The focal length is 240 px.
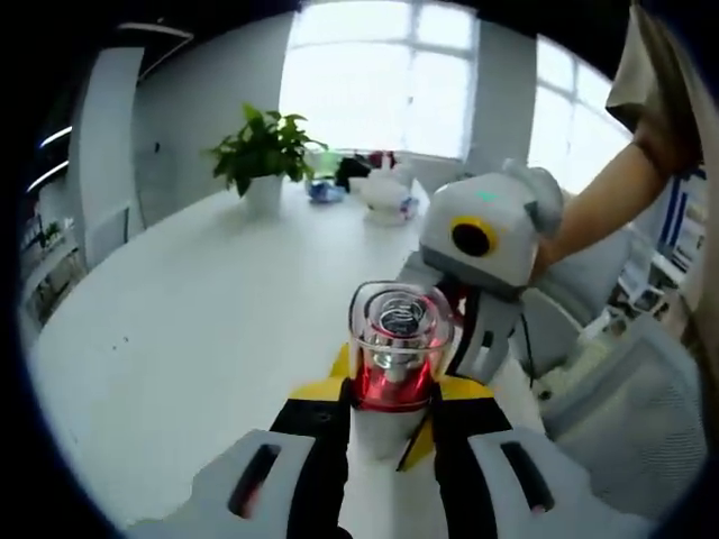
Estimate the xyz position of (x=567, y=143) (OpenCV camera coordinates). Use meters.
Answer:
(1.886, -1.362, 1.583)

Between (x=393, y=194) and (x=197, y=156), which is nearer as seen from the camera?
(x=393, y=194)

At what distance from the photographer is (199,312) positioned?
0.291 meters

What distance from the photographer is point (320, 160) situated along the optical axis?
1.365 metres

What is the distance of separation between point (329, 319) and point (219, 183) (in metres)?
2.430

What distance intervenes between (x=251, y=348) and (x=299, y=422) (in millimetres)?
238

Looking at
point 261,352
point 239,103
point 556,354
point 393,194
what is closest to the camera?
point 261,352

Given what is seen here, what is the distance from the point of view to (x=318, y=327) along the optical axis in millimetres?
305

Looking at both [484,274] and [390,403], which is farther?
[484,274]

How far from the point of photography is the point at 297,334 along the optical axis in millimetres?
291

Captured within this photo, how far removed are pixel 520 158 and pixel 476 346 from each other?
233.0 cm

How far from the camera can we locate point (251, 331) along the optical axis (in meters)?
0.281

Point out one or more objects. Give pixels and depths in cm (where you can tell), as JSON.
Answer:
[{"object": "white mesh chair", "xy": [635, 416]}, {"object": "potted plant", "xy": [264, 151], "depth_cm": 57.8}, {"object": "skincare bottle", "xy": [393, 348], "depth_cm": 8.4}, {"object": "white table", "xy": [191, 326], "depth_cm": 26.6}]

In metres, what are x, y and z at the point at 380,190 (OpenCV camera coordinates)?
(-0.007, -0.226, 0.597)

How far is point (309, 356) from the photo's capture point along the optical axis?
0.858ft

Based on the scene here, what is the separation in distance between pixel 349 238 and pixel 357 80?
1.877 metres

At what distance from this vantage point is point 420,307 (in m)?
0.095

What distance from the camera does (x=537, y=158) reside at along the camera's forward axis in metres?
1.737
